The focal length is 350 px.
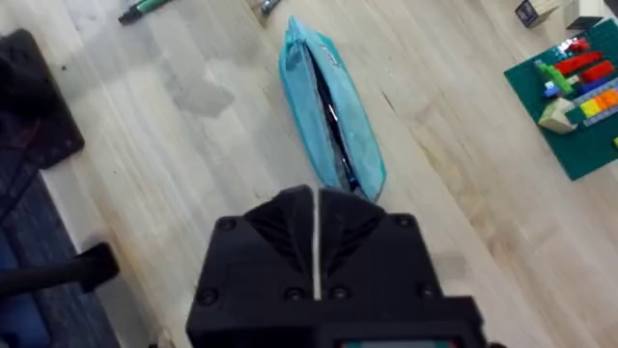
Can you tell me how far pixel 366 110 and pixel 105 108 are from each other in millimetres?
354

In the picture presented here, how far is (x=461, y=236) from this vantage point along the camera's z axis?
1.420 feet

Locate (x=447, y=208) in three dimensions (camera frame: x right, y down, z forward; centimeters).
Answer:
(16.7, 4.9, 43.9)

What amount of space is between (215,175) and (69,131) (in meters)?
0.207

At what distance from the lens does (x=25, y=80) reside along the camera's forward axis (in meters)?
0.430

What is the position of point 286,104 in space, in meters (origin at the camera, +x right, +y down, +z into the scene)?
(-0.036, -0.085, 0.469)

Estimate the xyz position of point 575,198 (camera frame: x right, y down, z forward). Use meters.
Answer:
(0.321, 0.036, 0.432)

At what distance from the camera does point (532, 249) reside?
0.426 metres

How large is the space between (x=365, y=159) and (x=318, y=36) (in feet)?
0.591

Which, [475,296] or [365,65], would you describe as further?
[365,65]

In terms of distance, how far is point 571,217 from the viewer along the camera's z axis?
0.429 metres

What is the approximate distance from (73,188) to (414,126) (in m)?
0.456

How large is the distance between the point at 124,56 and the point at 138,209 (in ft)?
0.707

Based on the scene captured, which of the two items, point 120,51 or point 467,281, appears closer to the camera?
point 467,281

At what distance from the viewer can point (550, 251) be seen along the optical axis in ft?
1.392

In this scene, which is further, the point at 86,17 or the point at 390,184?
the point at 86,17

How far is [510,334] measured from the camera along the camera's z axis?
1.356 ft

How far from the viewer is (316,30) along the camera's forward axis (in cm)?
48.4

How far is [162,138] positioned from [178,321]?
23.4 centimetres

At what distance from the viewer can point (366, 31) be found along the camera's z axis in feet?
1.573

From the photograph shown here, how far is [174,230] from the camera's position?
1.487 feet

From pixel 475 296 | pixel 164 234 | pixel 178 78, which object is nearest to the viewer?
pixel 475 296

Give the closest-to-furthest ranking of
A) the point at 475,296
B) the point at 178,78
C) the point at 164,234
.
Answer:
the point at 475,296, the point at 164,234, the point at 178,78
